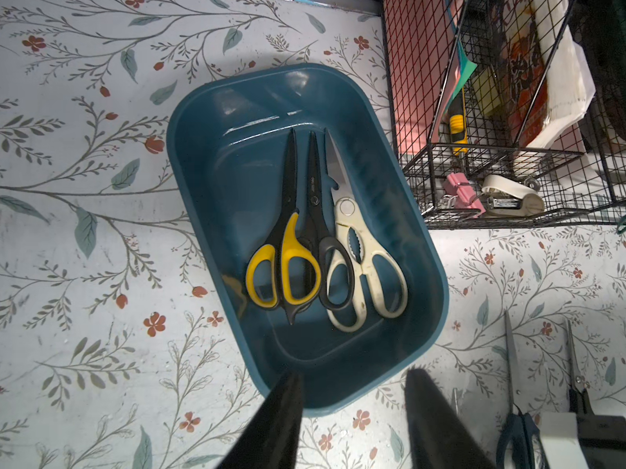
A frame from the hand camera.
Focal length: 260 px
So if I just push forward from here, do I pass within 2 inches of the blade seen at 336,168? Yes.
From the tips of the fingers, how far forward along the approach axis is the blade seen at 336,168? 8.4 inches.
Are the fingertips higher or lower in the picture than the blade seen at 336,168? Lower.
